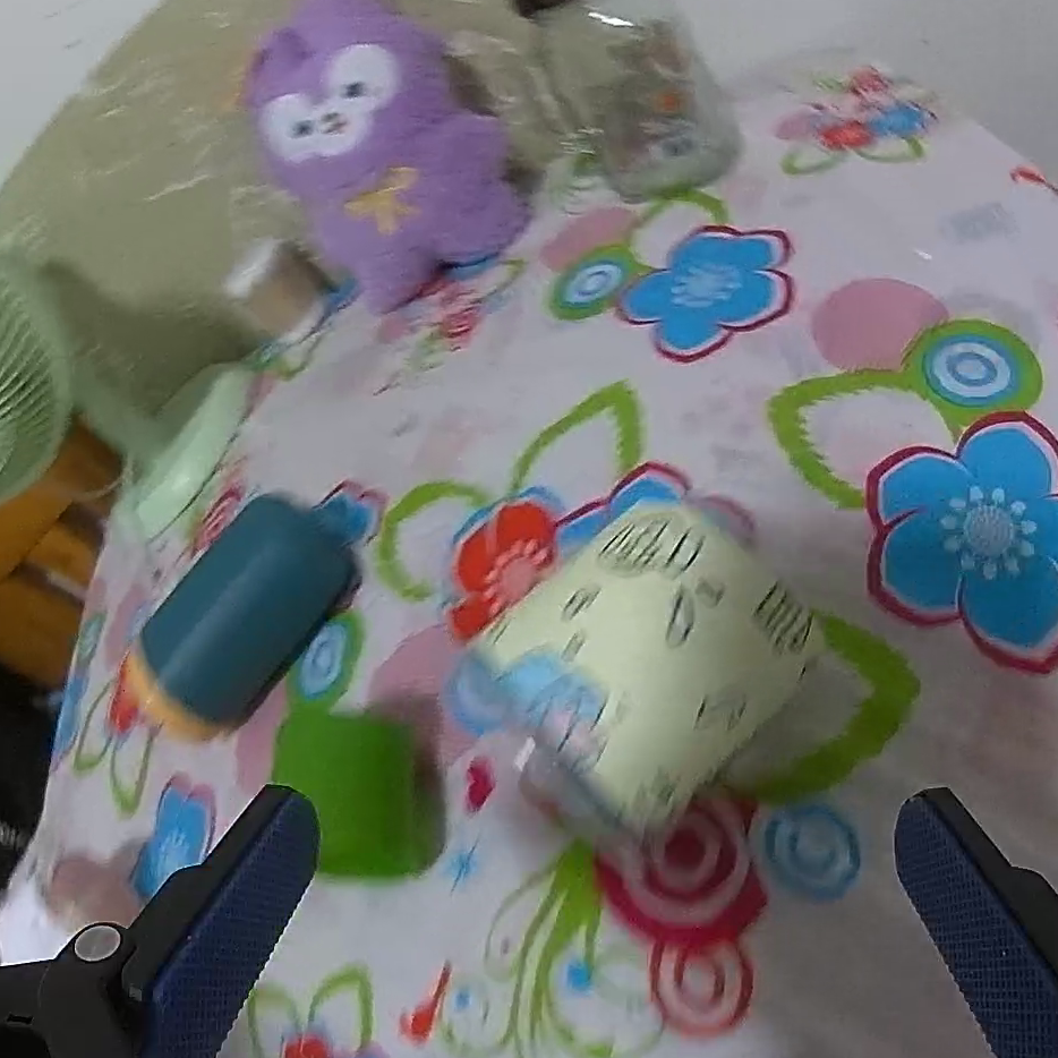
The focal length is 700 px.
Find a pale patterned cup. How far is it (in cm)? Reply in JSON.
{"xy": [668, 648], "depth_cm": 14.5}
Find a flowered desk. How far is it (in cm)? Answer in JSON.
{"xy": [1008, 705], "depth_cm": 15.8}
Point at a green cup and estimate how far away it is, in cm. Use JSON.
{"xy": [357, 801], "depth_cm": 19.1}
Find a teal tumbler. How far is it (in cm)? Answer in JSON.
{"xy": [238, 614], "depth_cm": 26.2}
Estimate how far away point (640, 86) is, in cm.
28.0
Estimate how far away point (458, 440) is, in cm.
31.1
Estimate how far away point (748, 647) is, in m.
0.15
